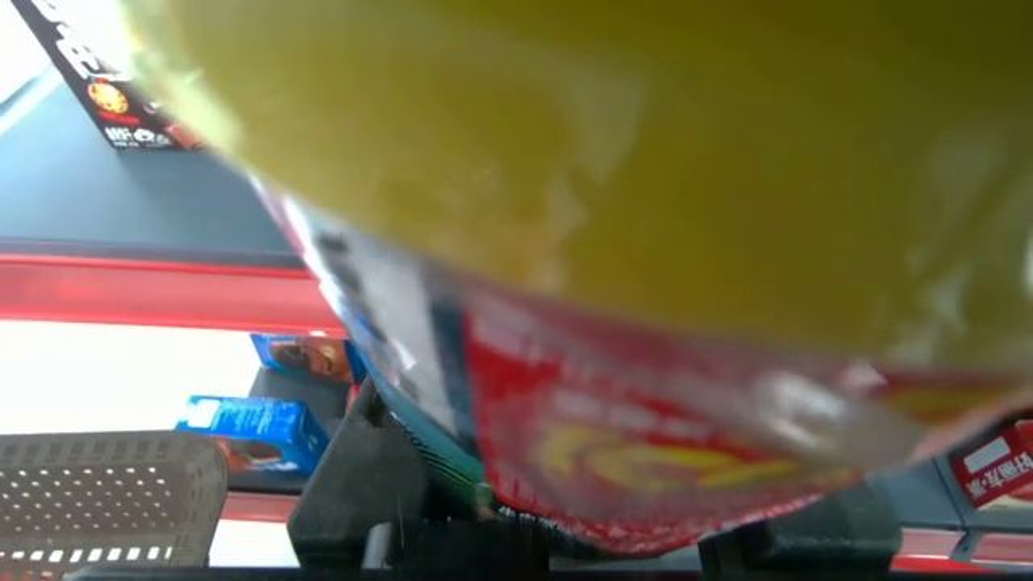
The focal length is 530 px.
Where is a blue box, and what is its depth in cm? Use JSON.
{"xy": [267, 433], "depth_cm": 51.3}
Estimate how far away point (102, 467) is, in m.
0.259
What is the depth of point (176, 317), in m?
0.285
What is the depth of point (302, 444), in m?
0.542
